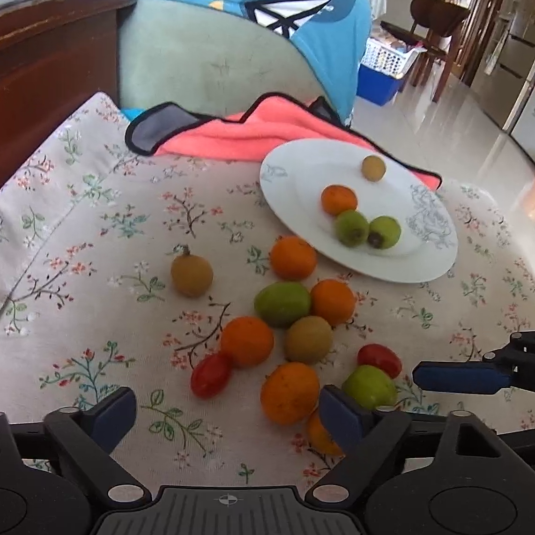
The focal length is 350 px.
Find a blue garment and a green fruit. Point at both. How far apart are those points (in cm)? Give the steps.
Blue garment: pixel (326, 20), depth ≈ 29.2 cm
Green fruit: pixel (281, 303), depth ≈ 20.9 cm
Gap in the image plane ≈ 34.1 cm
Depth gap = 29.2 - 20.9 = 8.3 cm
Distance = √(gap in the image plane² + depth gap²) = √(34.1² + 8.3²) = 35.1 cm
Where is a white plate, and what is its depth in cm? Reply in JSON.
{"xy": [300, 168], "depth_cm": 32.3}
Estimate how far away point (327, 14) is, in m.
0.286
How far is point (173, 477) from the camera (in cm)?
16.4
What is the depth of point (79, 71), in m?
0.287
